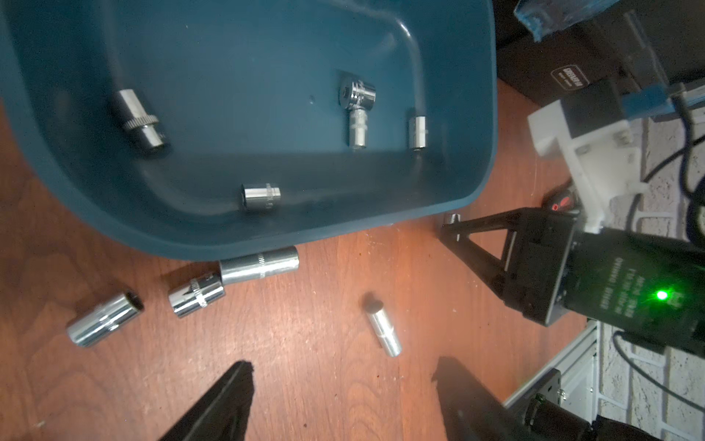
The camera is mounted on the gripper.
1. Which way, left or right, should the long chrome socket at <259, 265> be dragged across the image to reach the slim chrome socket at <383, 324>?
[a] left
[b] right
b
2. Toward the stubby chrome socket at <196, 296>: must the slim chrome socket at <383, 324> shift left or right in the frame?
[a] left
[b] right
a
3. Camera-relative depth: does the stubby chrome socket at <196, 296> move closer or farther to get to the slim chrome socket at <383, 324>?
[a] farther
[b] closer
a
